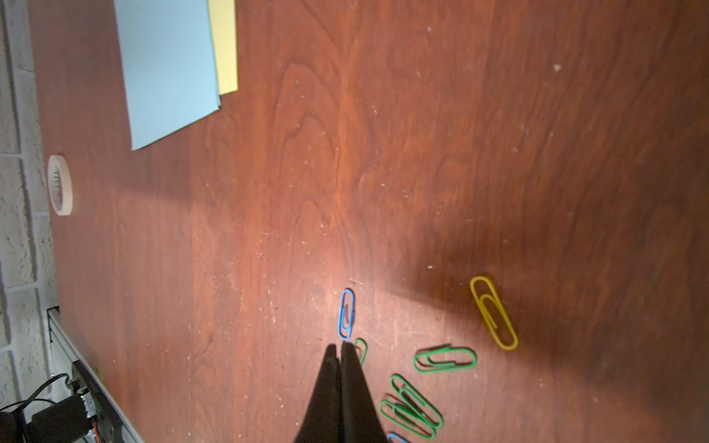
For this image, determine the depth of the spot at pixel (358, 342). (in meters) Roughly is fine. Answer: Close to 0.14 m.
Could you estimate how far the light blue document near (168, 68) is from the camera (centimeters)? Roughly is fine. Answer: 20 cm or so.
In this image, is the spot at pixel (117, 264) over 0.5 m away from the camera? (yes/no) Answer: No
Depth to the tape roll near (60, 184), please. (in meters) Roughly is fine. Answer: Close to 0.41 m.
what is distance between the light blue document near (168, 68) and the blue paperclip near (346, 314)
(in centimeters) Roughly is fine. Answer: roughly 23 cm
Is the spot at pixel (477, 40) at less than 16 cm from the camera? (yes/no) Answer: Yes
